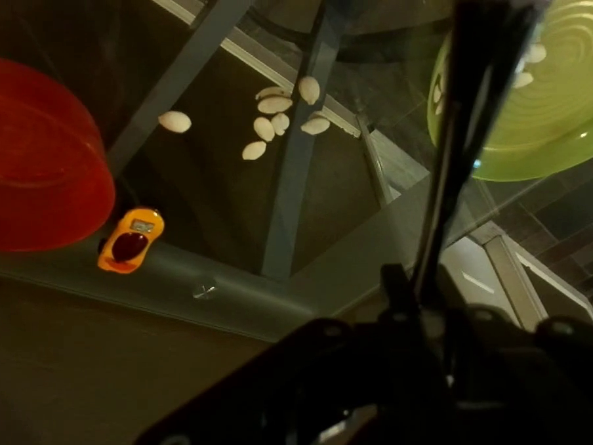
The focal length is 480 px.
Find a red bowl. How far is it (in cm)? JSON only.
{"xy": [9, 182], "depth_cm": 30.7}
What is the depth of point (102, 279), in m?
0.419
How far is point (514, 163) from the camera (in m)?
0.375
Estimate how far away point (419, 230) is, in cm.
44.4
